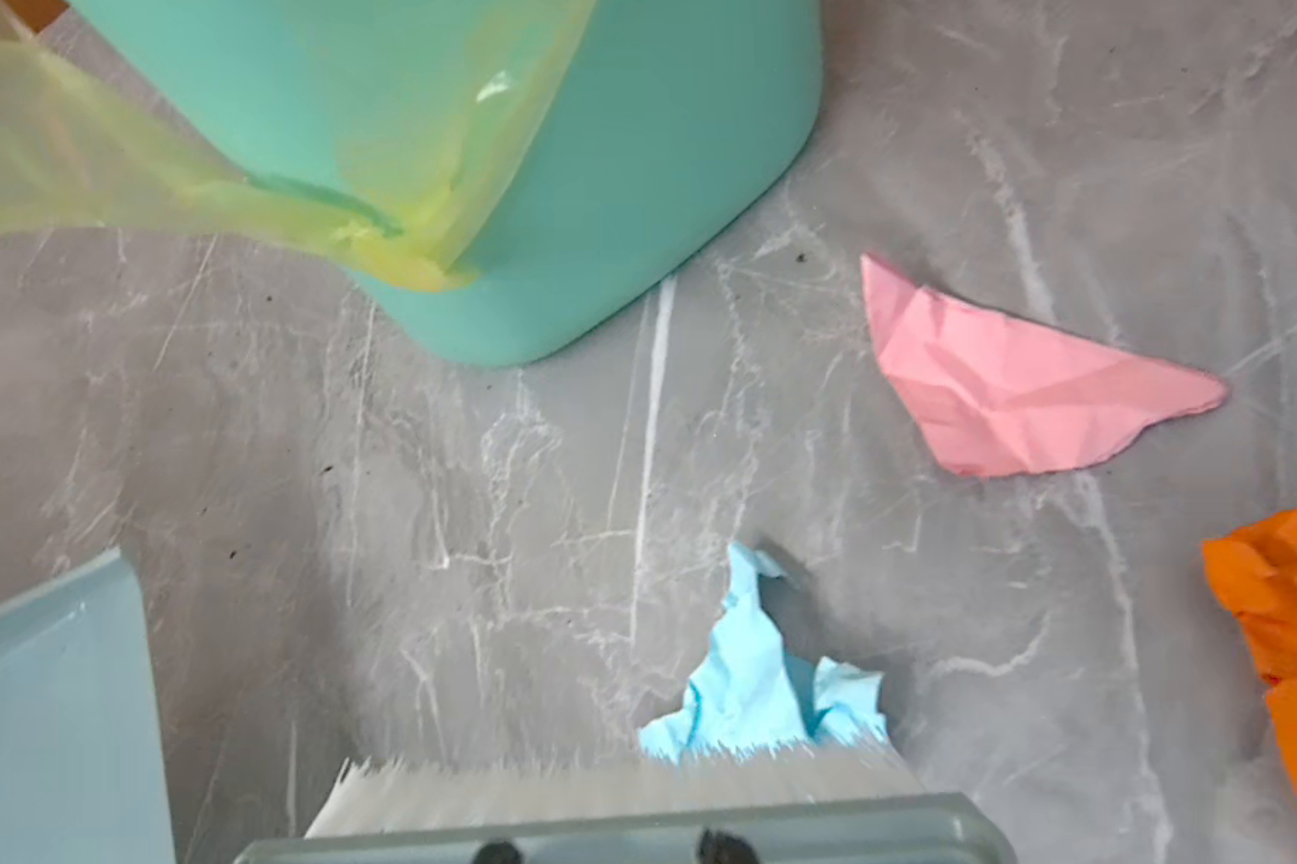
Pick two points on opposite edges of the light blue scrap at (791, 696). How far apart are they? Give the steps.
True size: about 5.2 cm
Opposite edges: (706, 655), (884, 741)
Size in the image = sqrt((884 - 706)^2 + (741 - 655)^2) = 198 px
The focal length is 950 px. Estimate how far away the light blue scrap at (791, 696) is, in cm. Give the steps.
Depth = focal length * true size / size in the image = 950 * 5.2 / 198 = 24.9 cm
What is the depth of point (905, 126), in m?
0.344
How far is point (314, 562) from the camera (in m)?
0.333
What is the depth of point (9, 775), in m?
0.260
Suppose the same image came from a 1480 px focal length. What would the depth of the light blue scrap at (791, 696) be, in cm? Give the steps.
Depth = focal length * true size / size in the image = 1480 * 5.2 / 198 = 38.9 cm
